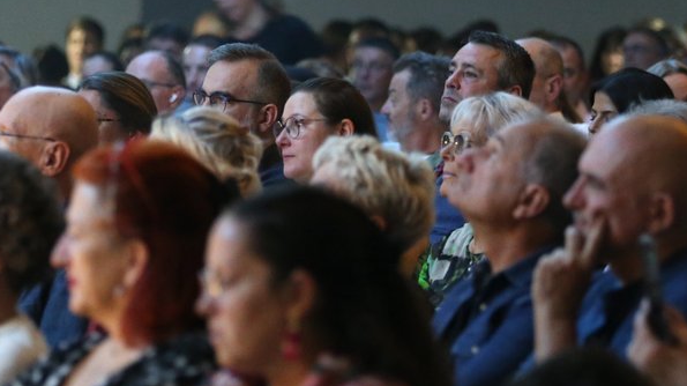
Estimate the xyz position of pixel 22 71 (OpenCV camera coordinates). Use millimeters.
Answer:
(-1360, -516, 14936)

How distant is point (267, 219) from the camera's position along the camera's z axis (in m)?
4.42

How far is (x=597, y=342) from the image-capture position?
586 cm

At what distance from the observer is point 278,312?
14.4 ft

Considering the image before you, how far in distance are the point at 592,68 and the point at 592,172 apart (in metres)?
15.8

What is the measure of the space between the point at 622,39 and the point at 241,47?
398 inches

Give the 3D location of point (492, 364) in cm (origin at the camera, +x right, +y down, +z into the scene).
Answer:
(25, 29, 600)

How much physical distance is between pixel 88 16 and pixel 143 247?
72.2ft

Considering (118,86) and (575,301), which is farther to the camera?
(118,86)

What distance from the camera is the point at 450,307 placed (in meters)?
6.66

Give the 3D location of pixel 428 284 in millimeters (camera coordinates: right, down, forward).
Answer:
(206, 222, 8530)

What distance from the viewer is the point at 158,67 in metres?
13.1

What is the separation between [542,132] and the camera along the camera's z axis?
6.64 meters

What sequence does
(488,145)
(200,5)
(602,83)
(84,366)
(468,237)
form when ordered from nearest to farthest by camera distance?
1. (84,366)
2. (488,145)
3. (468,237)
4. (602,83)
5. (200,5)

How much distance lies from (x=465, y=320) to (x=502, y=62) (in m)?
4.49

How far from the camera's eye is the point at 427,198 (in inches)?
268

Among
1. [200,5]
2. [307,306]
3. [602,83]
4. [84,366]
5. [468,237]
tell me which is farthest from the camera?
[200,5]

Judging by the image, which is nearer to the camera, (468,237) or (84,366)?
(84,366)

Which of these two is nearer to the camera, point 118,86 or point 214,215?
point 214,215

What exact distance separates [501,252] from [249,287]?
2232mm

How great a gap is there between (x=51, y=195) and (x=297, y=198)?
1442 millimetres

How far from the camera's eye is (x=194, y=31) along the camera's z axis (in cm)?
2529

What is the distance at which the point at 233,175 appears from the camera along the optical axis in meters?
7.11
